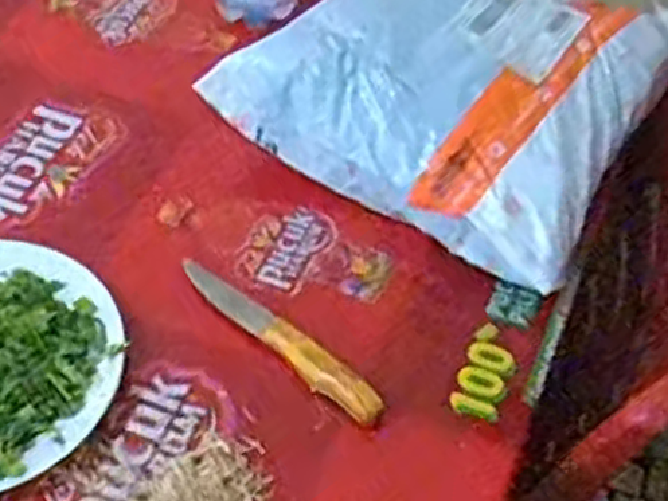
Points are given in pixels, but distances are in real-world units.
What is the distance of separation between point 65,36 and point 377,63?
349mm

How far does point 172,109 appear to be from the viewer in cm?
92.0

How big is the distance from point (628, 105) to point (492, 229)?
0.164 m

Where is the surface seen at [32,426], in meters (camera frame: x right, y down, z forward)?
(-0.204, 0.119, 0.657)

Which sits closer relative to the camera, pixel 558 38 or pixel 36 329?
pixel 36 329

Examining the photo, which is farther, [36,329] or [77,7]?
[77,7]

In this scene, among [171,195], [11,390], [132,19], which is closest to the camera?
[11,390]

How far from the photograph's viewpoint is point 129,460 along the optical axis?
0.674m

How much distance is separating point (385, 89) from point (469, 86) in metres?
0.065

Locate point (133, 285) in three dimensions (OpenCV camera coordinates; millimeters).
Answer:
(-154, 27, 758)

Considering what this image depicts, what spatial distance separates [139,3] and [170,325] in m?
0.397

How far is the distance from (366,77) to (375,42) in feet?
0.107

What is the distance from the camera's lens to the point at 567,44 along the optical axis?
80.8 centimetres

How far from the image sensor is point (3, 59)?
946mm

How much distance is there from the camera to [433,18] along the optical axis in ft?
2.684

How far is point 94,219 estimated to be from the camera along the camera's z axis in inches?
32.10

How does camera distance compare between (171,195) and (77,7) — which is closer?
(171,195)

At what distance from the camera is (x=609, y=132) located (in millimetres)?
805

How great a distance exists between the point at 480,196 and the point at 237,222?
19.9 centimetres

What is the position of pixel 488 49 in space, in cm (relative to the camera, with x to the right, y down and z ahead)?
(12.1, -15.8, 81.0)

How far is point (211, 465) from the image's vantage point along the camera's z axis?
67.0 cm

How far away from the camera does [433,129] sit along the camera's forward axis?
778 mm

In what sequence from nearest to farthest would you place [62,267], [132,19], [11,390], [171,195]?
[11,390], [62,267], [171,195], [132,19]
